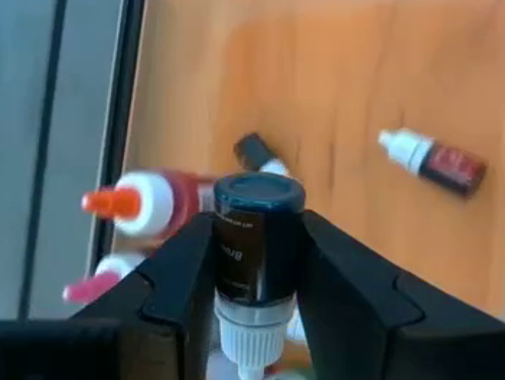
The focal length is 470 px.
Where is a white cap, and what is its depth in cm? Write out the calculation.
Location: (406, 143)
Edge pixels: (380, 134), (425, 157)
Apparent span = sqrt((425 - 380)^2 + (157 - 134)^2) = 51 px
Physical span: about 2.4 cm
Depth = focal length * physical span / apparent span = 470 * 2.4 / 51 = 22.1 cm
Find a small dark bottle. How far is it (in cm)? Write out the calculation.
Location: (432, 161)
Edge pixels: (421, 177), (437, 143)
Apparent span = sqrt((437 - 421)^2 + (177 - 143)^2) = 38 px
Physical span: about 1.7 cm
Depth = focal length * physical span / apparent span = 470 * 1.7 / 38 = 21.0 cm
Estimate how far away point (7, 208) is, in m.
1.930
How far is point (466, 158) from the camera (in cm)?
21.2
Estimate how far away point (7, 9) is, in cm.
209.2
